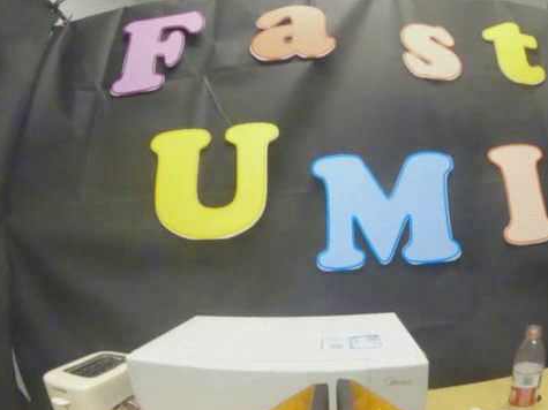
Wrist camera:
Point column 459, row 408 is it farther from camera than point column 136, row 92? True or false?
False.
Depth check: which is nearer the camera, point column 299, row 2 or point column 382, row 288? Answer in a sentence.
The nearer to the camera, of point column 299, row 2 and point column 382, row 288, is point column 382, row 288.
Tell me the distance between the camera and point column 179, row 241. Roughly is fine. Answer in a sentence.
The photo places point column 179, row 241 at a depth of 93 cm.
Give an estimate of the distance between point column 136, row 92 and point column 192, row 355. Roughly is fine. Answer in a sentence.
From point column 136, row 92 to point column 192, row 355 it is 92 cm.
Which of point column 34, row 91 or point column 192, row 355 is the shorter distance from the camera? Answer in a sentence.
Looking at point column 34, row 91 and point column 192, row 355, what sits nearer the lens is point column 192, row 355.
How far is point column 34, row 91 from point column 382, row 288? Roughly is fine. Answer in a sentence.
The 3D distance between point column 34, row 91 and point column 382, row 288 comes to 134 cm.
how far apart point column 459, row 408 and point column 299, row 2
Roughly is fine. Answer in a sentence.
The straight-line distance between point column 459, row 408 and point column 299, row 2 is 141 cm.
